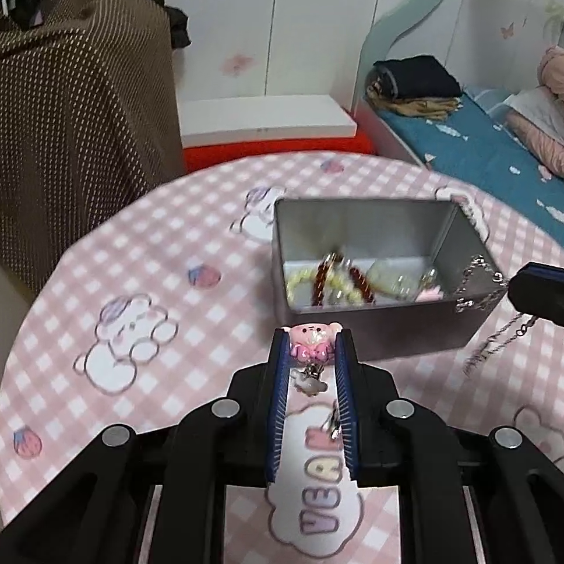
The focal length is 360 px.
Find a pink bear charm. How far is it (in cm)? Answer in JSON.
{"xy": [312, 342], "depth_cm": 12.8}
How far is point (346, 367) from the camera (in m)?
0.097
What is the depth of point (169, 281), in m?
0.264
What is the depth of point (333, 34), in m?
1.195
